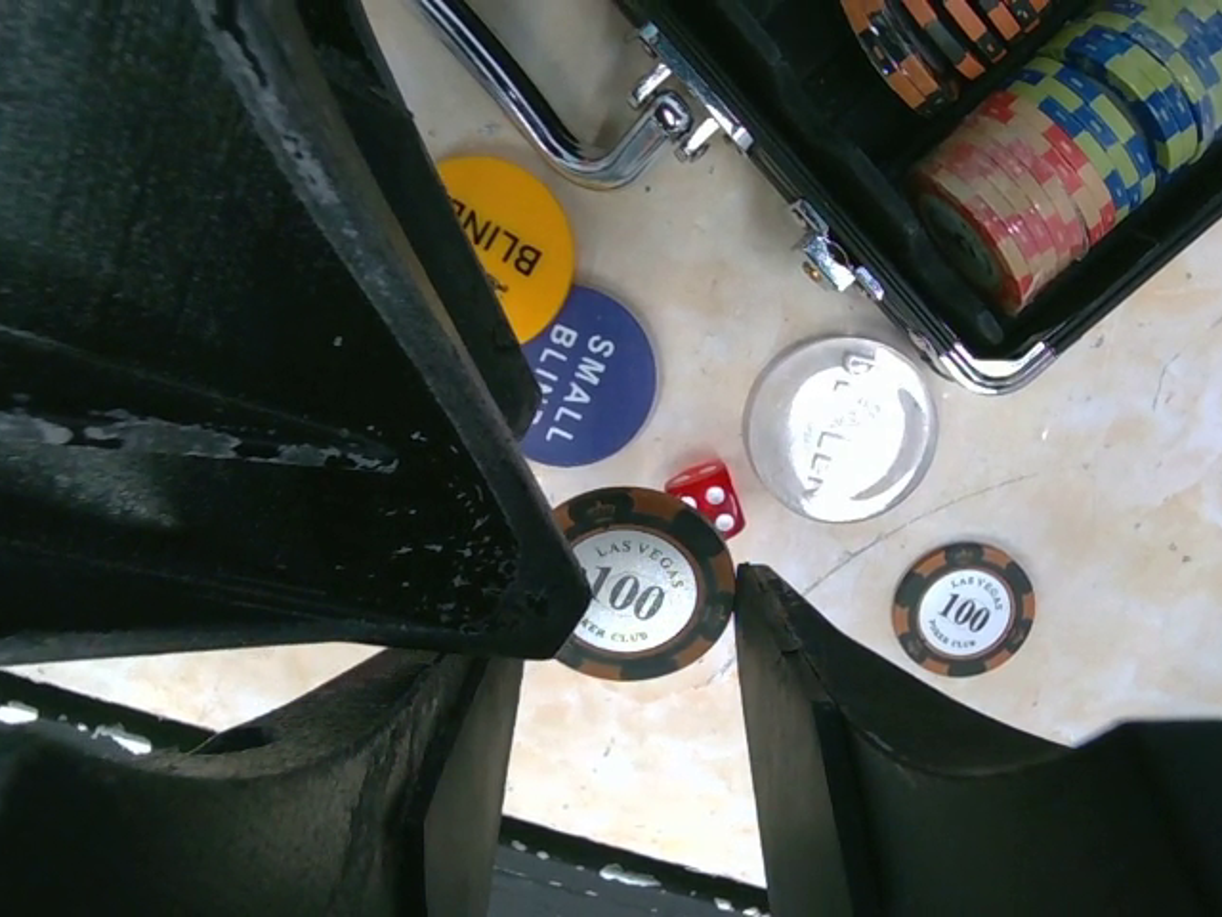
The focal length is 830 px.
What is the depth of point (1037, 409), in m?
0.222
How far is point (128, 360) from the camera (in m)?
0.069
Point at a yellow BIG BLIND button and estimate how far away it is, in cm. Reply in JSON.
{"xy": [510, 214], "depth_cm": 20.5}
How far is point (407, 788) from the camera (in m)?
0.074
